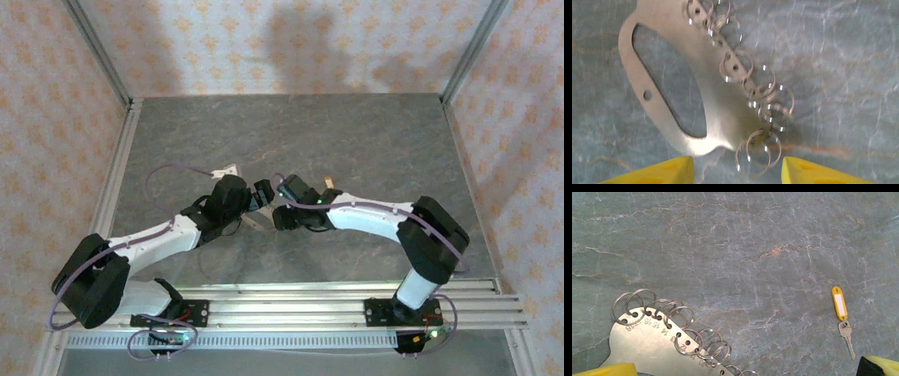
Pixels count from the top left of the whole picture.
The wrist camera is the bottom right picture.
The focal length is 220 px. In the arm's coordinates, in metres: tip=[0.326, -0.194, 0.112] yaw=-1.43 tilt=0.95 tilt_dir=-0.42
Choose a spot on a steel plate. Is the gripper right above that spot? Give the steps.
Steel plate: pixel (661, 352)
Spot straight below the gripper: (671, 364)
Error right in the picture ≈ -0.008 m
Error up in the picture ≈ 0.009 m
Picture right, in the arm's axes = (cos(yaw), sin(yaw)) = (cos(-1.43), sin(-1.43)) = (0.140, -0.990)
Picture up, in the arm's axes = (-sin(yaw), cos(yaw)) = (0.990, 0.140)
Move = error right × picture right + error up × picture up = -0.008 × (0.140, -0.990) + 0.009 × (0.990, 0.140) = (0.008, 0.009) m
Goal = tip + move = (0.326, -0.194) + (0.008, 0.009) = (0.334, -0.185) m
Distance to move = √(0.008² + 0.009²) = 0.012 m
Lined up (within 0.02 m)? 0.012 < 0.02, so yes
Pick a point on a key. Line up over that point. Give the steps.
Key: pixel (846, 336)
Spot straight below the gripper: (671, 364)
Error right in the picture ≈ 0.234 m
Error up in the picture ≈ 0.029 m
Picture right, in the arm's axes = (cos(yaw), sin(yaw)) = (cos(-1.43), sin(-1.43)) = (0.140, -0.990)
Picture up, in the arm's axes = (-sin(yaw), cos(yaw)) = (0.990, 0.140)
Move = error right × picture right + error up × picture up = 0.234 × (0.140, -0.990) + 0.029 × (0.990, 0.140) = (0.061, -0.228) m
Goal = tip + move = (0.326, -0.194) + (0.061, -0.228) = (0.387, -0.422) m
Distance to move = √(0.061² + (-0.228)²) = 0.236 m
Lined up before the move (within 0.02 m)? 0.236 ≥ 0.02, so no
